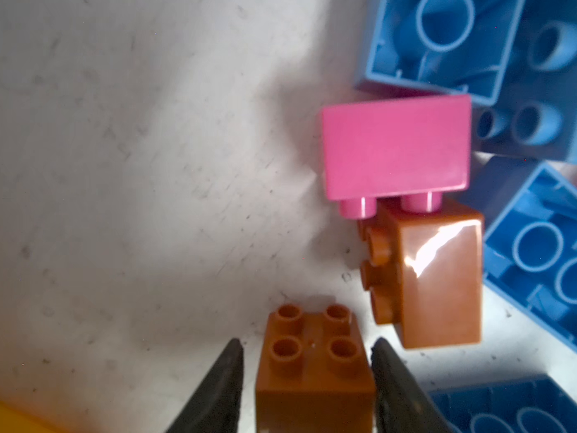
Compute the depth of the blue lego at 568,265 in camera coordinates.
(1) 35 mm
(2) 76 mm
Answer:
(2) 76 mm
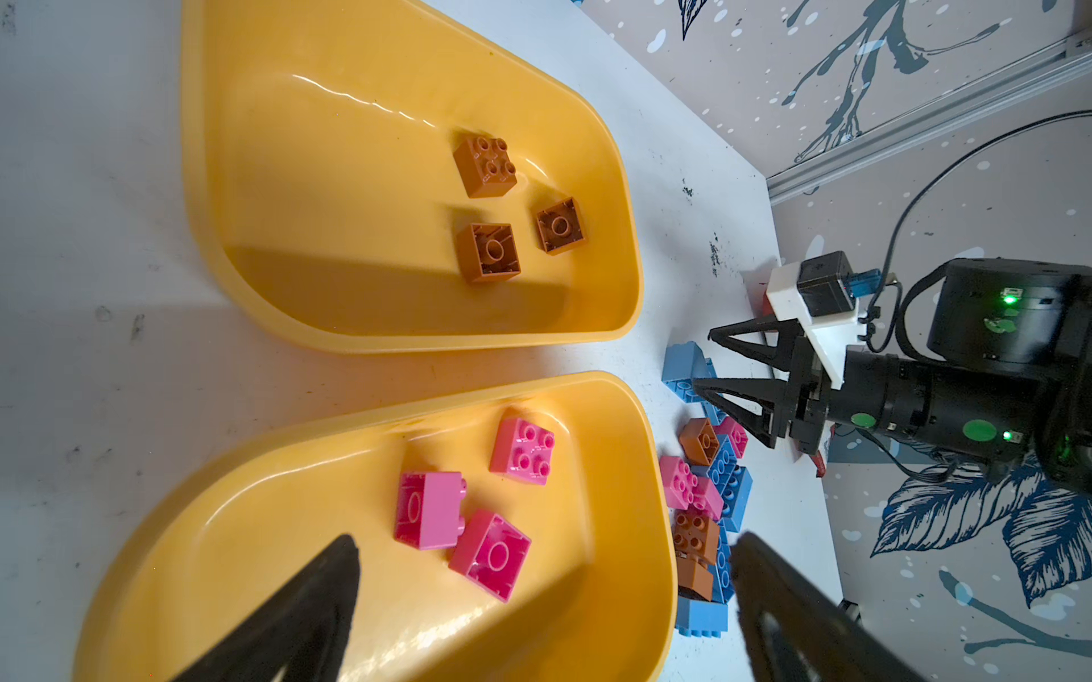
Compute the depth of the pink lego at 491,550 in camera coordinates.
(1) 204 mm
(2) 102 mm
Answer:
(1) 204 mm
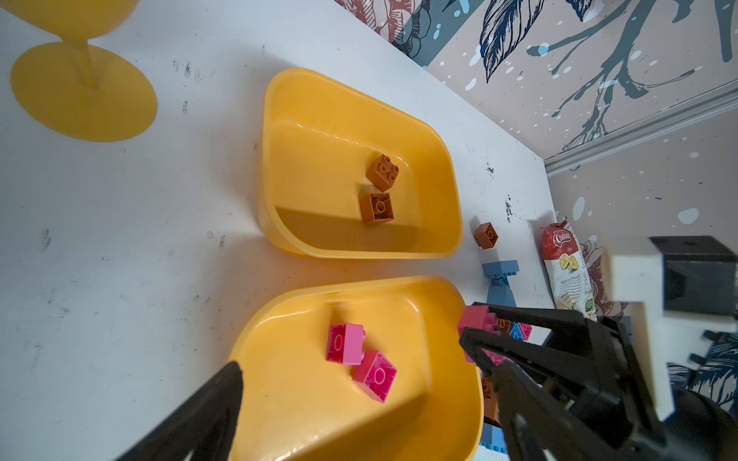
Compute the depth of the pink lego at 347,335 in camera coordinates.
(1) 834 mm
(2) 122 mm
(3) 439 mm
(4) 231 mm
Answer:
(4) 231 mm
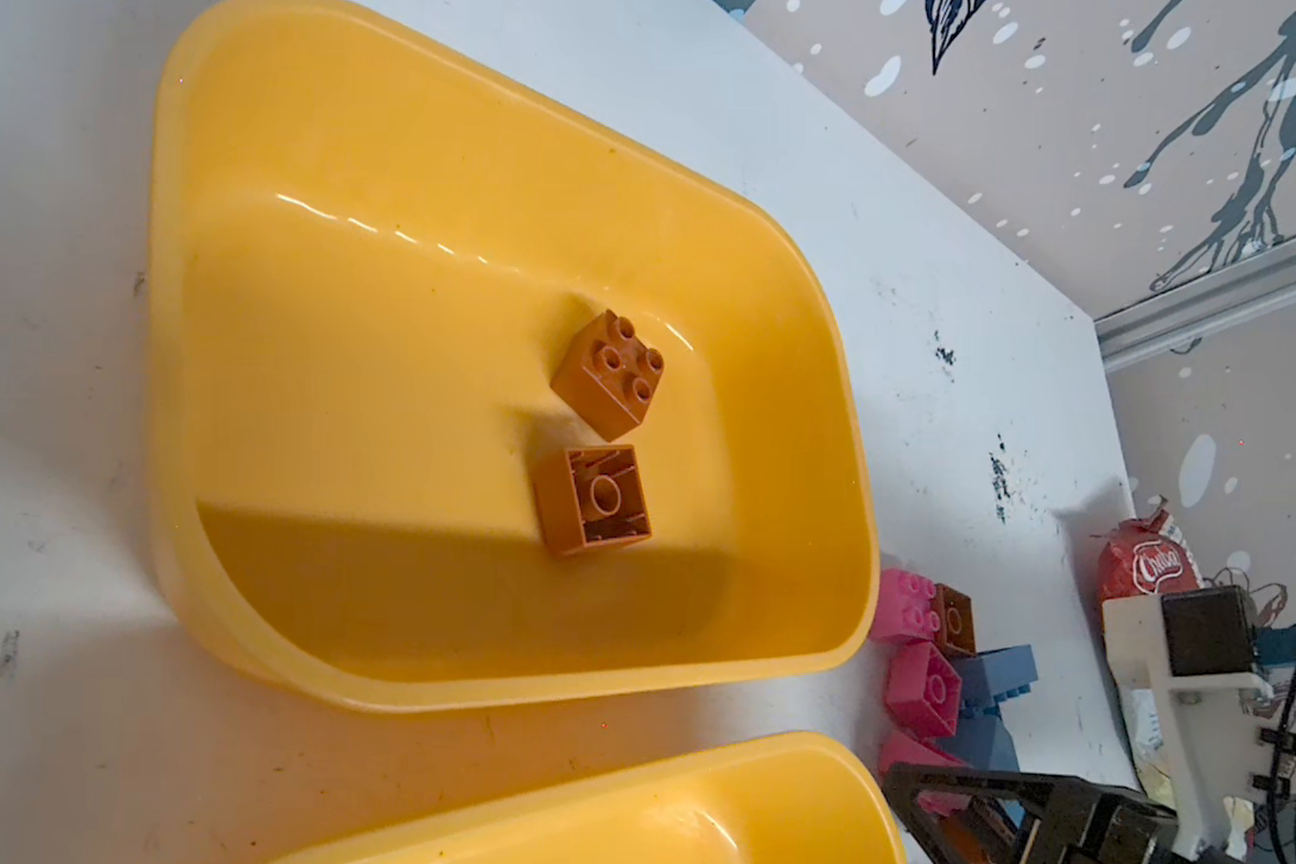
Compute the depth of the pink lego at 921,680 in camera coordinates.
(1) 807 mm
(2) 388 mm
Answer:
(2) 388 mm
